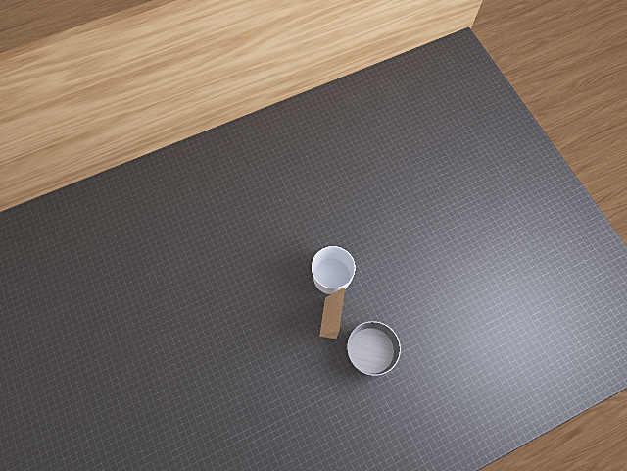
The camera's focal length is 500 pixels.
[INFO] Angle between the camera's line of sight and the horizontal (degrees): 70
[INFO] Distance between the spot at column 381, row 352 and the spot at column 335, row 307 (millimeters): 162
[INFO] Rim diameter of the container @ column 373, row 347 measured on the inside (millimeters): 115
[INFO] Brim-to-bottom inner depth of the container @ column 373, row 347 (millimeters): 48
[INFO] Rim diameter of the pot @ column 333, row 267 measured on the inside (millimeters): 97
